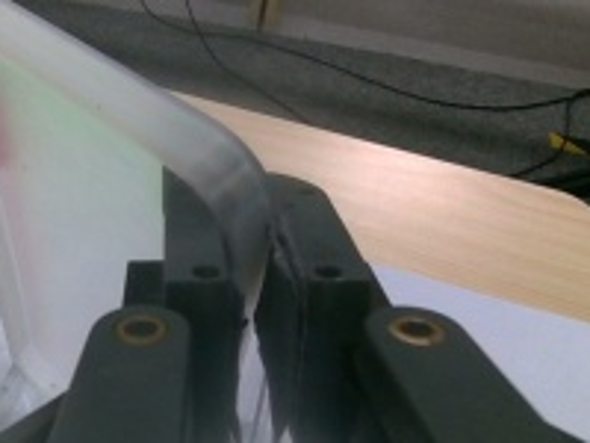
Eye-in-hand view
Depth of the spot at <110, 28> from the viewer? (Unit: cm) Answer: 151
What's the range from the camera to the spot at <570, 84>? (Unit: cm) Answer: 165
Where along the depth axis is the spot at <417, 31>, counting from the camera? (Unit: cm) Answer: 168
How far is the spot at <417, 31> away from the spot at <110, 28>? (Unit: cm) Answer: 78
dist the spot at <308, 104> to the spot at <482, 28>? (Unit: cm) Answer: 57
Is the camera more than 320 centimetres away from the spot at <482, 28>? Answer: nope
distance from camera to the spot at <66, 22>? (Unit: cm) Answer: 149
